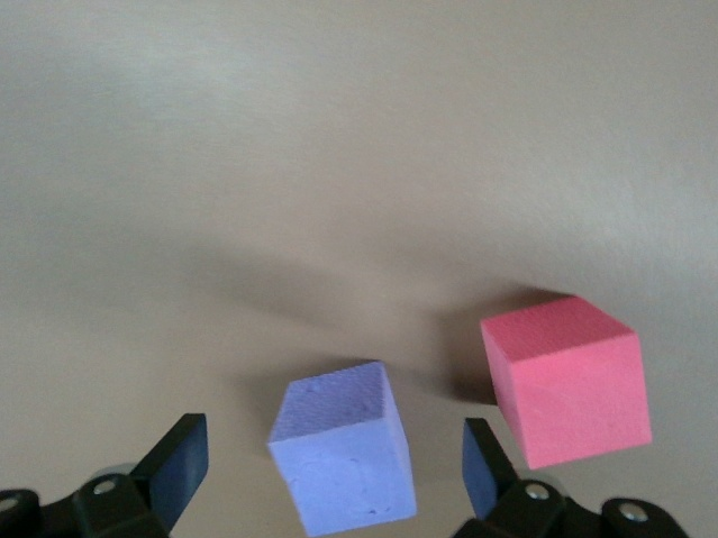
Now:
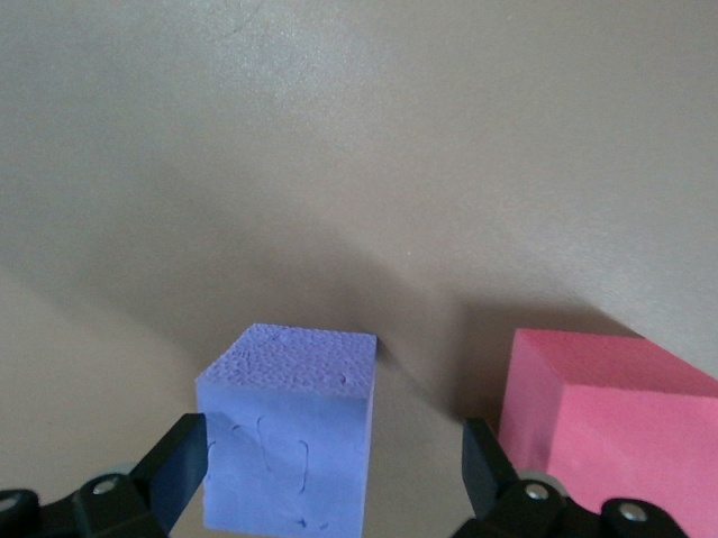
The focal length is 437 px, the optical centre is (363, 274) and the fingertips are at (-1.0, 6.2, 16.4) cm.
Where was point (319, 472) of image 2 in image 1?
[371, 474]
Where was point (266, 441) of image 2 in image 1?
[329, 467]
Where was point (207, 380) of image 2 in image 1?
[275, 441]
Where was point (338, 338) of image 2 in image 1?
[354, 373]
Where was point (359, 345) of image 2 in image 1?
[370, 374]
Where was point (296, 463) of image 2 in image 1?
[353, 474]
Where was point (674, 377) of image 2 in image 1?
[588, 330]
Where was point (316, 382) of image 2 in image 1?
[348, 416]
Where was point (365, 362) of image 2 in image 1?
[378, 387]
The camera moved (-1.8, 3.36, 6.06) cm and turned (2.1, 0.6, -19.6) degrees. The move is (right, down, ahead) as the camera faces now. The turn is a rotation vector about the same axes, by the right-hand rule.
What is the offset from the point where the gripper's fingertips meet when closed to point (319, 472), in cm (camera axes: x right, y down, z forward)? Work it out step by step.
In image 1: (371, 474)
Lens distortion: small
Without the rotation = (371, 474) rotated by (-2.1, -0.6, 19.6) degrees = (295, 484)
Parallax in x = 295 − 319 = -24 px
Pixels from centre = 295 − 363 = -68 px
Depth = (focal length × move right − pixels from centre × move ahead) ÷ parallax = (437 × (-1.8) − (-68) × 6.06) ÷ (-24) = (-786.6 − (-412.08)) ÷ (-24) = -374.52 ÷ (-24) = 15.6 cm
Right of the camera = (x − centre x) × depth ÷ focal length = (319 − 363) × 15.6 ÷ 437 = -1.6 cm
Down from the camera = (y − centre y) × depth ÷ focal length = (472 − 274) × 15.6 ÷ 437 = 7.1 cm
From the fingertips = (right, down, depth) − fingertips = (-1.6, 7.1, 15.6) − (-1.0, 6.2, 16.4) = (-0.6, 0.9, -0.8) cm
Between the fingers? yes
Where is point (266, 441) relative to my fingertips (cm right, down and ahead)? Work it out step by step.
In image 1: (329, 467)
Lens distortion: small
Without the rotation = (329, 467) rotated by (-2.1, -0.6, 19.6) degrees = (257, 463)
Parallax in y = 463 − 441 = 22 px
Pixels from centre = 463 − 274 = 189 px
Depth = (focal length × move down − pixels from centre × move ahead) ÷ parallax = (437 × 3.36 − 189 × 6.06) ÷ 22 = (1468.32 − 1145.34) ÷ 22 = 322.98 ÷ 22 = 14.7 cm
Right of the camera = (x − centre x) × depth ÷ focal length = (266 − 363) × 14.7 ÷ 437 = -3.3 cm
Down from the camera = (y − centre y) × depth ÷ focal length = (441 − 274) × 14.7 ÷ 437 = 5.6 cm
From the fingertips = (right, down, depth) − fingertips = (-3.3, 5.6, 14.7) − (-1.0, 6.2, 16.4) = (-2.3, -0.6, -1.7) cm
Between the fingers? maybe
